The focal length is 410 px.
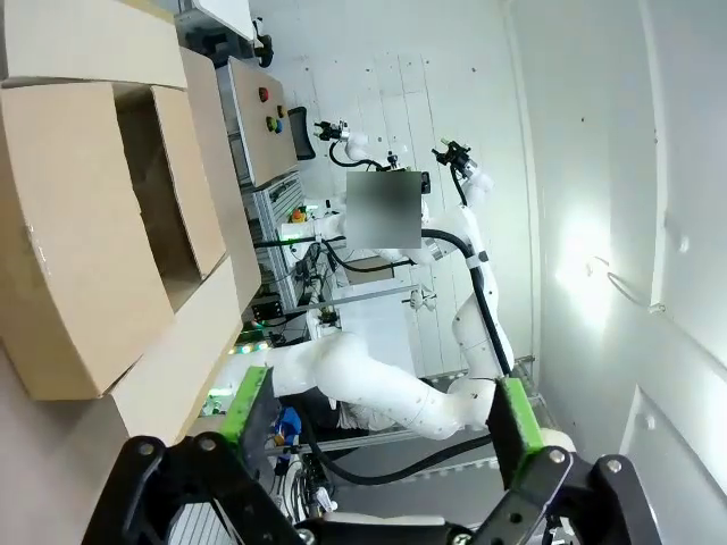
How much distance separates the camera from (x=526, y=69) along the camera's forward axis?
2.763 m

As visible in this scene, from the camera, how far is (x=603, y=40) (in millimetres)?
1768

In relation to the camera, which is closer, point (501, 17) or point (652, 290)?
point (652, 290)

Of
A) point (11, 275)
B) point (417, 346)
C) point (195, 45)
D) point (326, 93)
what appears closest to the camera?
point (11, 275)

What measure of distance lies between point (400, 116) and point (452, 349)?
2.225 metres

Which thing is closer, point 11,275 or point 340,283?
point 11,275

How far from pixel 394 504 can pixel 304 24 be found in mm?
3697

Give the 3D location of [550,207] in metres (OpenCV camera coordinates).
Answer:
(1.471, -0.562, 2.997)

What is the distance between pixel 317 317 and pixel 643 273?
1845mm

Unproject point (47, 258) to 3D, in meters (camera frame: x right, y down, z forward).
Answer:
(-0.227, -0.014, 0.234)

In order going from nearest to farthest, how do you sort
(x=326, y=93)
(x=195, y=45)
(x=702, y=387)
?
(x=702, y=387), (x=195, y=45), (x=326, y=93)

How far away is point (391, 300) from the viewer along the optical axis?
203.4 centimetres

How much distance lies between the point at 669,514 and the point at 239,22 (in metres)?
3.353

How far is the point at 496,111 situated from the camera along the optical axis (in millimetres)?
2999

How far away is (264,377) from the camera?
0.130 meters

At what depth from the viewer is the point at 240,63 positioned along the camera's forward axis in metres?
1.636

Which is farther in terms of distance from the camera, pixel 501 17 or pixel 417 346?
pixel 417 346

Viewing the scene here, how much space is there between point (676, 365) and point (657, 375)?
0.209 metres

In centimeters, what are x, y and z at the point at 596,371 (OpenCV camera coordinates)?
(173.6, 69.5, 268.4)

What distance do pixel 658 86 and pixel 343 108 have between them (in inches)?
87.51

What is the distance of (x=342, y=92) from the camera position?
2.954 metres

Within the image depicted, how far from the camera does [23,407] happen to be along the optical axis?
0.864ft

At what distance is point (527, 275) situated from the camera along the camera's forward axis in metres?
3.489
